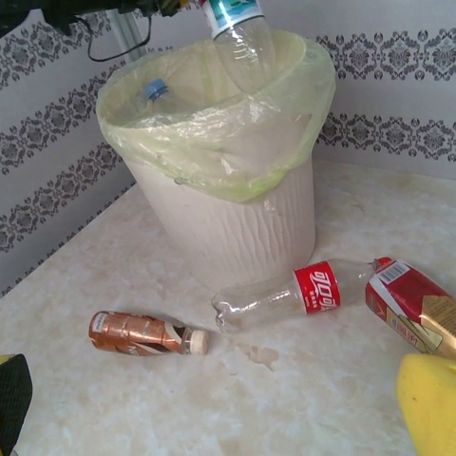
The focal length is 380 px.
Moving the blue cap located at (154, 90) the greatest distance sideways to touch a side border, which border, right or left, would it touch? right
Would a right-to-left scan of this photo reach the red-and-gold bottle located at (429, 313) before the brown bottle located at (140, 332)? yes
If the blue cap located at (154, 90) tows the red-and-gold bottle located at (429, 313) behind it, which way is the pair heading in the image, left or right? left
